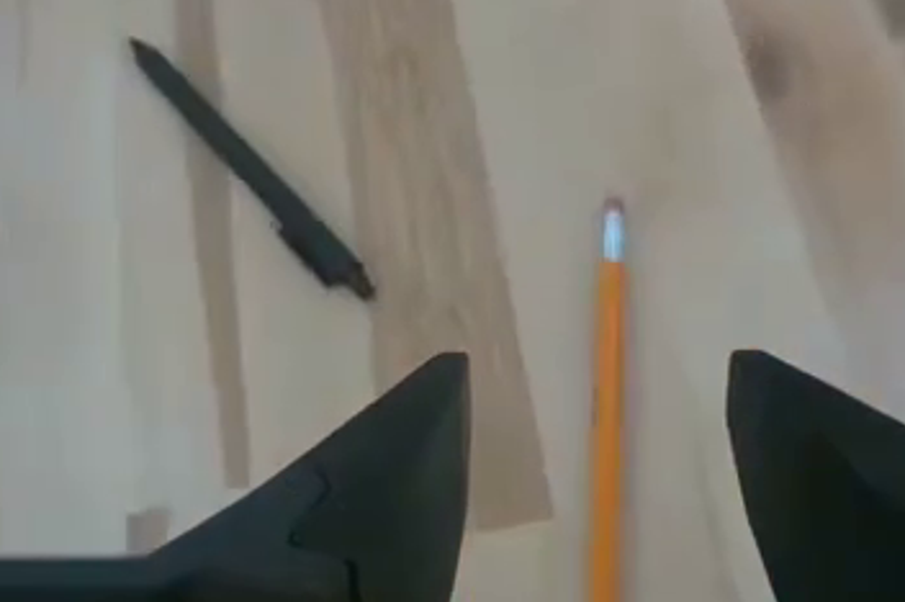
Question: Suppose the orange pencil at column 608, row 464 stays put and the black pen at column 253, row 165 gets nudged away from it. Seen from the camera, does the black pen at column 253, row 165 slide right or left?
Answer: left

Question: If my eyes are on the black pen at column 253, row 165 and I'm where the camera is, should I glance right or left to spot the orange pencil at column 608, row 464?
Answer: right

